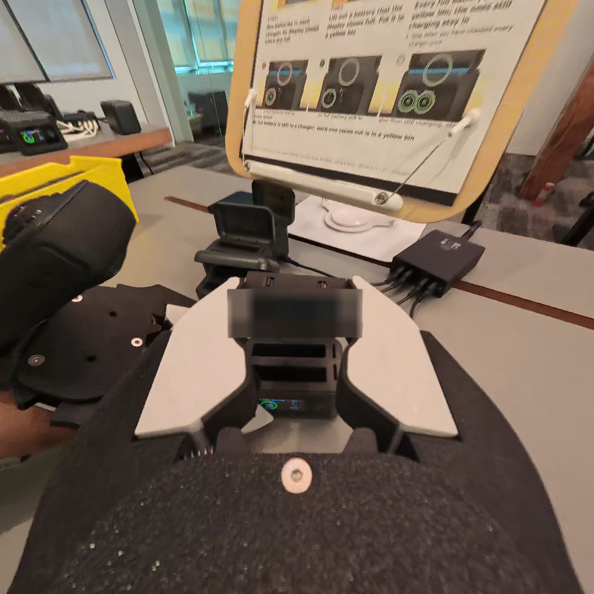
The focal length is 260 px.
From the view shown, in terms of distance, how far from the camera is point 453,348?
24.7cm

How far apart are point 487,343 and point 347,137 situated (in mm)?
254

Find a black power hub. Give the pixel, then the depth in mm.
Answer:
(437,255), 314 mm

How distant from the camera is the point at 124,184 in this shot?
1.376 ft

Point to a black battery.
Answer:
[288, 280]

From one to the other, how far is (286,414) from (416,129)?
0.276 meters

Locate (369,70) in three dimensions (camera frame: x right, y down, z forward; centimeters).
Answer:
(7.2, -22.2, 25.1)

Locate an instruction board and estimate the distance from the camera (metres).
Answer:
(371, 91), 0.253 metres

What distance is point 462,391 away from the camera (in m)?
0.070

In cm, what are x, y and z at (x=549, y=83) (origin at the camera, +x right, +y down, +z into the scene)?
(246.3, -207.8, 248.0)

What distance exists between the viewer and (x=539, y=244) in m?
0.370

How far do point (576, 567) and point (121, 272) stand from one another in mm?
491

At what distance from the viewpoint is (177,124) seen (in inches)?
144.32

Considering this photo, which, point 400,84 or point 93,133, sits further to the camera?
point 93,133

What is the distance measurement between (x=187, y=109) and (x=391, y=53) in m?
4.713

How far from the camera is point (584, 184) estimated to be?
2.208m

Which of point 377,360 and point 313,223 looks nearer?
point 377,360

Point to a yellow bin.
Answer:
[91, 176]

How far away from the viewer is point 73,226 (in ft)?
0.274

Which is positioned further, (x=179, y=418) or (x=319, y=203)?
(x=319, y=203)

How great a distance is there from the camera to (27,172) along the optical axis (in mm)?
374
